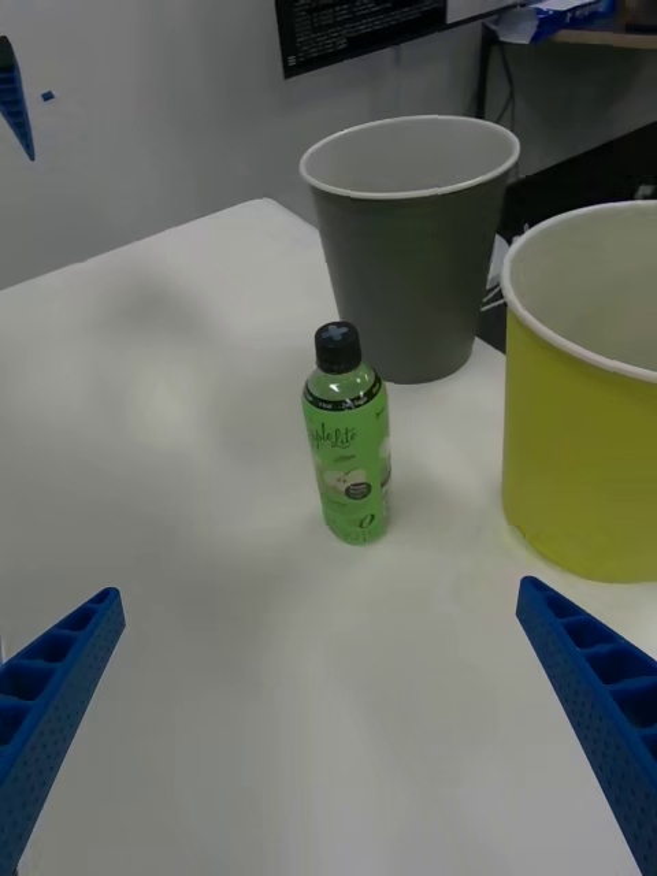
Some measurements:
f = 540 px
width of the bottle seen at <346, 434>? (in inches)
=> My estimate is 2.4 inches.
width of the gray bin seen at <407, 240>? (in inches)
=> My estimate is 6.8 inches.
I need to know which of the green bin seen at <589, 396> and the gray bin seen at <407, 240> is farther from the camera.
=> The gray bin, by depth.
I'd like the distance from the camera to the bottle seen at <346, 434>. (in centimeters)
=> Close to 38.0 centimeters.
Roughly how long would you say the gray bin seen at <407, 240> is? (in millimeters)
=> Maybe 276 millimeters.
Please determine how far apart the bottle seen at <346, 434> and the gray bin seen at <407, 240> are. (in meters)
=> Somewhere around 0.210 meters.
